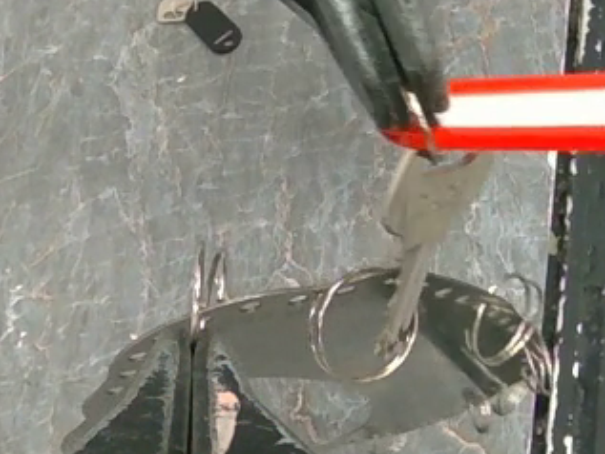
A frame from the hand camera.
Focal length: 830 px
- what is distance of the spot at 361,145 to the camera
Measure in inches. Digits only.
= 18.4
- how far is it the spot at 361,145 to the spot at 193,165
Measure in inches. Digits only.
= 4.0
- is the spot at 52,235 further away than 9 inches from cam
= yes
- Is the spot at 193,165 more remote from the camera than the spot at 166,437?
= yes
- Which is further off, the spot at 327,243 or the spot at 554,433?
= spot at 327,243
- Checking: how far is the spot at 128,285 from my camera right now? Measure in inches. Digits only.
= 18.5
